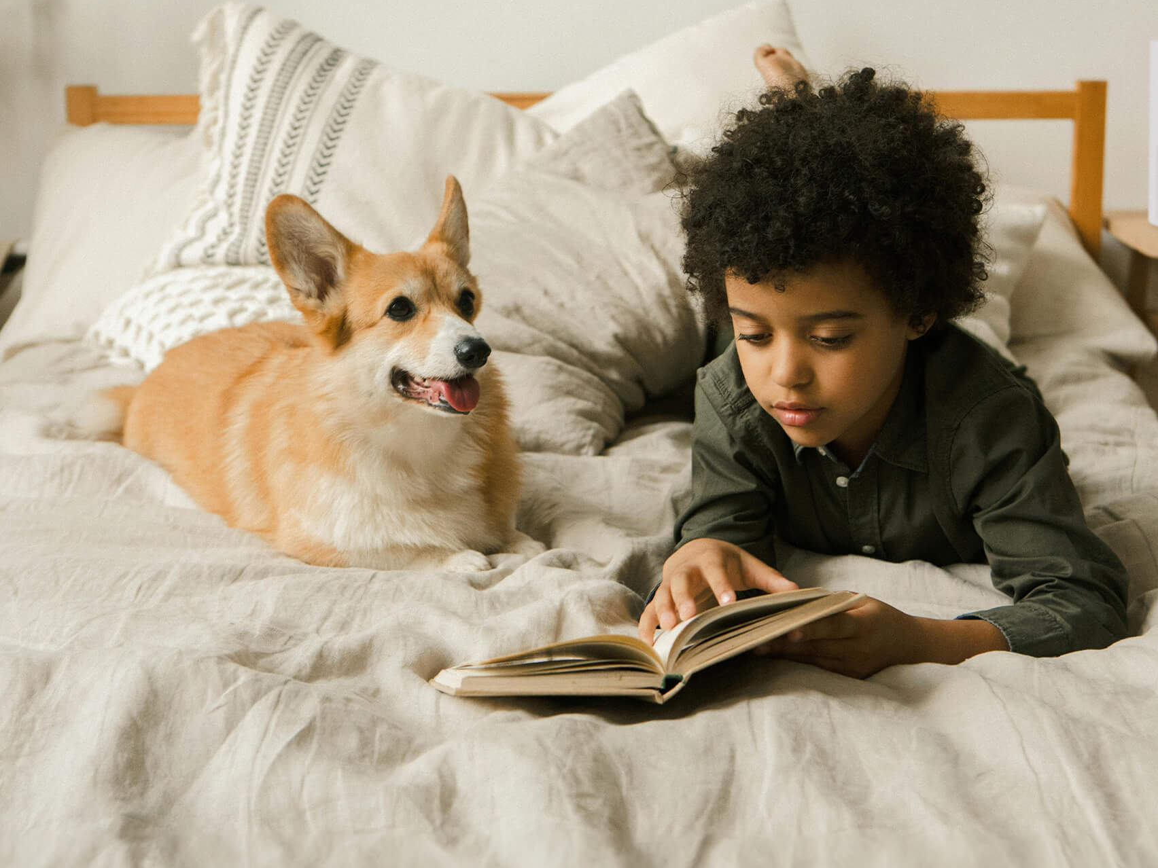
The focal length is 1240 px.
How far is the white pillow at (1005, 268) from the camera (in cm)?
190.9
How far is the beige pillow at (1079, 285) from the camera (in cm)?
201.0
